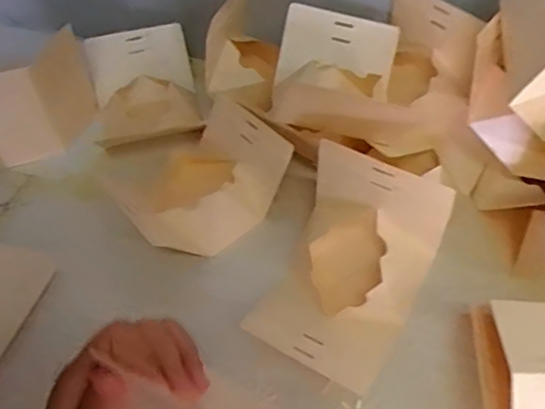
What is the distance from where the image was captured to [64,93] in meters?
0.647

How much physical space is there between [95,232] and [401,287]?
32.1 centimetres

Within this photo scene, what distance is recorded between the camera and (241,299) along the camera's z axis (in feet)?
1.724

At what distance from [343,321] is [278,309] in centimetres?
5.9

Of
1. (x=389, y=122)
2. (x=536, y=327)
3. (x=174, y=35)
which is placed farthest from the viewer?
(x=174, y=35)

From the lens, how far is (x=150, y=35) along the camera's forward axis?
714mm

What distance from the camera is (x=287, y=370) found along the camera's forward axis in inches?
19.06

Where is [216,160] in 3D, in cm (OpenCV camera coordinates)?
(-6.4, -5.1, 64.0)

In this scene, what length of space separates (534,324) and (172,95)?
1.601 ft

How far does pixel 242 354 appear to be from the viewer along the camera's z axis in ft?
1.603

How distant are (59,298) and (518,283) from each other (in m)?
0.451

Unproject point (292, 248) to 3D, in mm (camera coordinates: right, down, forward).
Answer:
(20, 44, 550)

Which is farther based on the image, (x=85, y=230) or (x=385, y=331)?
(x=85, y=230)

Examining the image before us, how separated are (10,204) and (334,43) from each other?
1.334 ft

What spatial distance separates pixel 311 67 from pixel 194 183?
188mm

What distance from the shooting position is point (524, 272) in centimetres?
54.5

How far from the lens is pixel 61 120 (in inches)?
27.16

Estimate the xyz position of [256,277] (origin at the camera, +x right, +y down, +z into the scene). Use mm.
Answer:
(-16, 71, 540)

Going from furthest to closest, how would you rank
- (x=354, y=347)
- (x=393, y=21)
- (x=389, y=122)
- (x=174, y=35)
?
(x=174, y=35)
(x=393, y=21)
(x=389, y=122)
(x=354, y=347)

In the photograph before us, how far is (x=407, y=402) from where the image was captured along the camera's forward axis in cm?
47.3

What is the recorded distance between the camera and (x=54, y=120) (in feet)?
2.250

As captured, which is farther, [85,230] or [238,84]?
[238,84]

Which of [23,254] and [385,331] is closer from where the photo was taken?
[385,331]
